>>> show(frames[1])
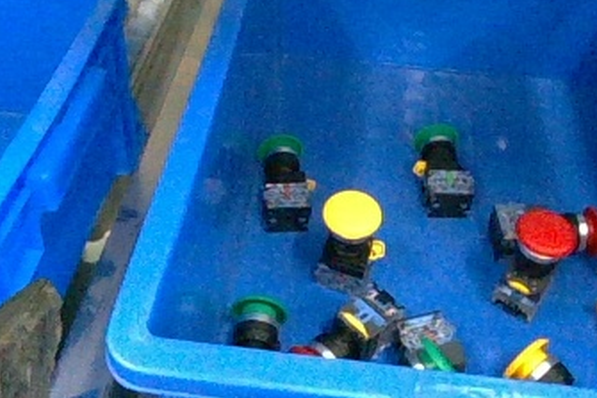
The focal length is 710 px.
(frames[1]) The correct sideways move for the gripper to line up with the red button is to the right.
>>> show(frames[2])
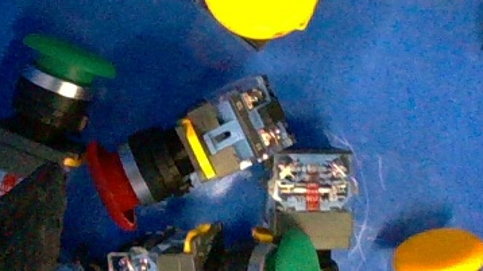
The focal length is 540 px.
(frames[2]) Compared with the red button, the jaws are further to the right in the image.
